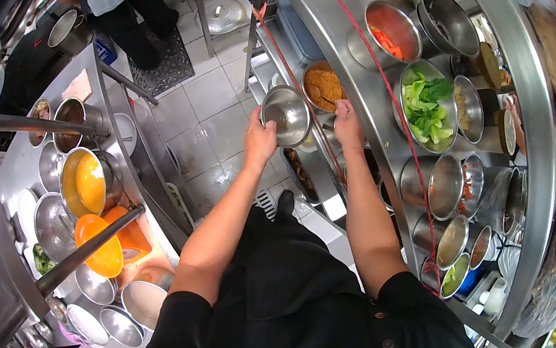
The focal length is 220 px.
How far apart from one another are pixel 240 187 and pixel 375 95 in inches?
12.22

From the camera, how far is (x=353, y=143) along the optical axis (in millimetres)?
463

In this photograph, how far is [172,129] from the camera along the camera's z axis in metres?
1.37

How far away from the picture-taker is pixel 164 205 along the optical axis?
0.80 m

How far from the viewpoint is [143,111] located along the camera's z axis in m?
1.04

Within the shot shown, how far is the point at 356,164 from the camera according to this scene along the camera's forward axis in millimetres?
459

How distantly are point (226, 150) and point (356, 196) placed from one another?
1.16 m

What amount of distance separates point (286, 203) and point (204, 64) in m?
1.19

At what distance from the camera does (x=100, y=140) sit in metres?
0.47

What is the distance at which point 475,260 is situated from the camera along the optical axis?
15.09 inches

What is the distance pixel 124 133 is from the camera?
2.558 feet

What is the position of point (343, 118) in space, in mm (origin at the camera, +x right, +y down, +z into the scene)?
(150, -129, 471)

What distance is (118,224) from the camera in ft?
1.26

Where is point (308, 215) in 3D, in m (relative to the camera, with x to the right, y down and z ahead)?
(0.232, 0.318, 1.619)

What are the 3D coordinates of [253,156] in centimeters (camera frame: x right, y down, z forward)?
(-5.0, -3.6, 44.2)

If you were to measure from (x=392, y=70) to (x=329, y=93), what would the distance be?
1.007 feet
